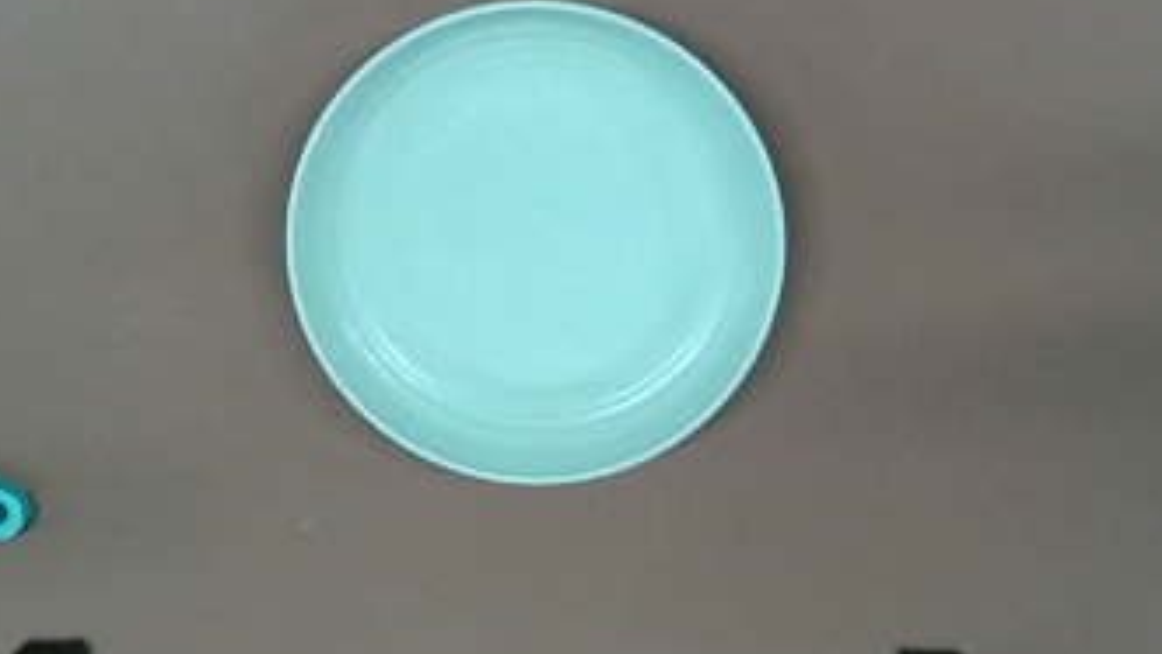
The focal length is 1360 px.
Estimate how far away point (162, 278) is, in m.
0.571
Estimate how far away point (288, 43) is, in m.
0.549
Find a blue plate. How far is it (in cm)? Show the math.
Position in the image: (537, 201)
Endpoints: (288, 243), (782, 243)
Size in pixels = 782 - 288 = 494 px
True size: about 19.7 cm
Depth = focal length * true size / size in pixels = 1360 * 19.7 / 494 = 54.2 cm
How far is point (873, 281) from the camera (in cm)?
56.4
